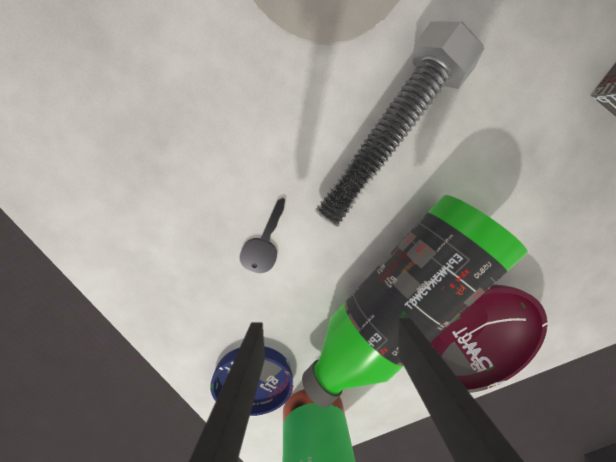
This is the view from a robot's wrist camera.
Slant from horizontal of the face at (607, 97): 89 degrees
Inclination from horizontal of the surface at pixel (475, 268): 13 degrees
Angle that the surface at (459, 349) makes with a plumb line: 65 degrees
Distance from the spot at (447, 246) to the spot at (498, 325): 0.140 metres
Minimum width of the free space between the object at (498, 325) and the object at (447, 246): 0.004 metres
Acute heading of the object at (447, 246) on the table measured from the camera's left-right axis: 52 degrees
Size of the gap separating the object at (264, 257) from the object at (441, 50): 0.022 metres
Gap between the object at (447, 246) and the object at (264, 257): 0.058 metres
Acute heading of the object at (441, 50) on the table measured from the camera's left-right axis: 55 degrees
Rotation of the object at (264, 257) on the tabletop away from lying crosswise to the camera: 65 degrees
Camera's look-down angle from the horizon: 69 degrees
